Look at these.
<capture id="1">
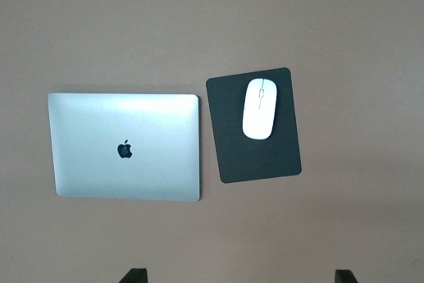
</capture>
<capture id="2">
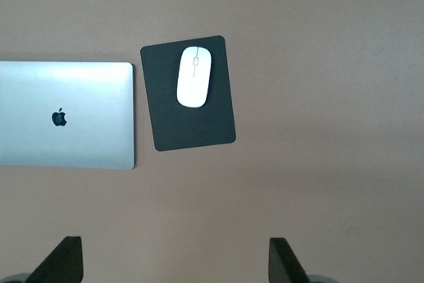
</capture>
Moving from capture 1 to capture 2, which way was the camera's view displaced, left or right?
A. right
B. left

A

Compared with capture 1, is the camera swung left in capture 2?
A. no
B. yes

A

